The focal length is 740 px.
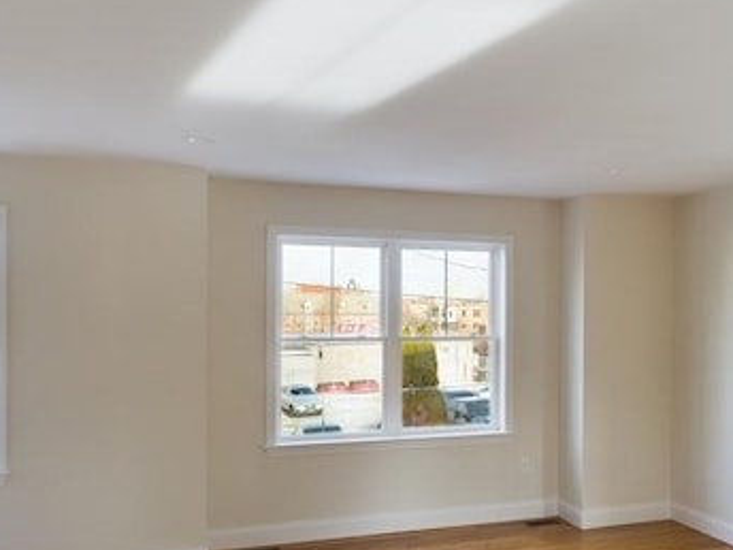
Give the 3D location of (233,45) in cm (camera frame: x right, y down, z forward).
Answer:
(-42, -73, 249)

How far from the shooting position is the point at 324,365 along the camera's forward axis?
200 inches

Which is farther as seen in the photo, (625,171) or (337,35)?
(625,171)

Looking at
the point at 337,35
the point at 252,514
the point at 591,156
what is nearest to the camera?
the point at 337,35

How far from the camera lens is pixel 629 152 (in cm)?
383

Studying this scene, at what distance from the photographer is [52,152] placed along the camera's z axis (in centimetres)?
422

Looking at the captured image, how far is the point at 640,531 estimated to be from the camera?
16.2ft

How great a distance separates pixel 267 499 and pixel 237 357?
95 centimetres

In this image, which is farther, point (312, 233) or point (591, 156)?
point (312, 233)

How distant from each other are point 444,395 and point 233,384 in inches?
59.3

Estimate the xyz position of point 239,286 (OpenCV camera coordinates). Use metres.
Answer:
(-0.79, 0.08, 4.86)

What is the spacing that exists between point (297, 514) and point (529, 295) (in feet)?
7.36

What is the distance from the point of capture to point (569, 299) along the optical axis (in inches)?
209

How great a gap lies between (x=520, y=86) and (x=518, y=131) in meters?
0.68

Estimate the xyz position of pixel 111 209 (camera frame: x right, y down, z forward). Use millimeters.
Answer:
(-1426, -358, 4407)

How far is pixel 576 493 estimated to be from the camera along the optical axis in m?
5.14

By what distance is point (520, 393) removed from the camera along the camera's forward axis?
5363mm

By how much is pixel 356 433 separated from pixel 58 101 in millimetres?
2878

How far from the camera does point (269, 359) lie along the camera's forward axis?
4887 millimetres

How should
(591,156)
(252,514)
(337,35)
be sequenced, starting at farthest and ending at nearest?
(252,514), (591,156), (337,35)

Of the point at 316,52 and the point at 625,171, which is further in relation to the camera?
the point at 625,171

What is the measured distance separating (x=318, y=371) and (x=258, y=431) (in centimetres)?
56

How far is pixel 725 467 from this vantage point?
471 cm
